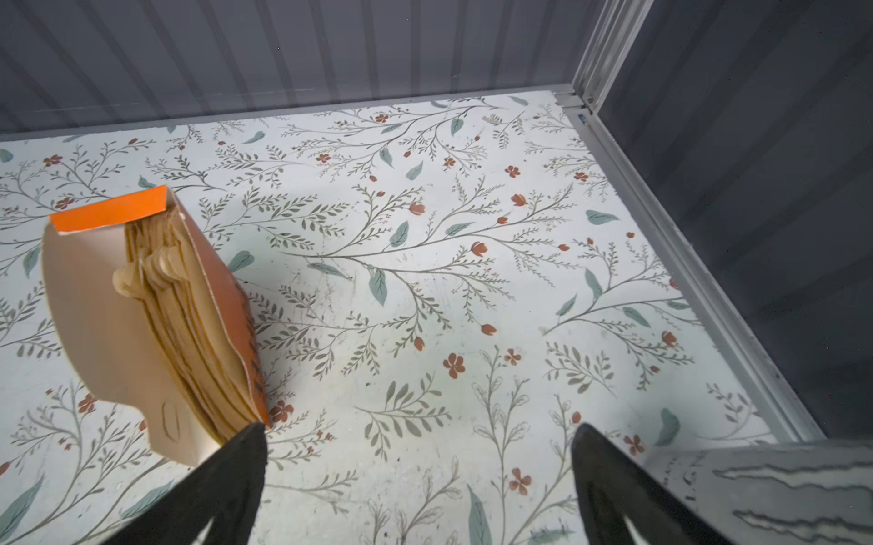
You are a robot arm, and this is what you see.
> Determine the lateral and vertical displacement of the end effector required to align it with the silver can at (774, 491) in the gripper's frame. [cm]
14.2 cm right, 4.3 cm down.
> What's the depth of the silver can at (774, 491) in this frame? [cm]
12.2 cm.
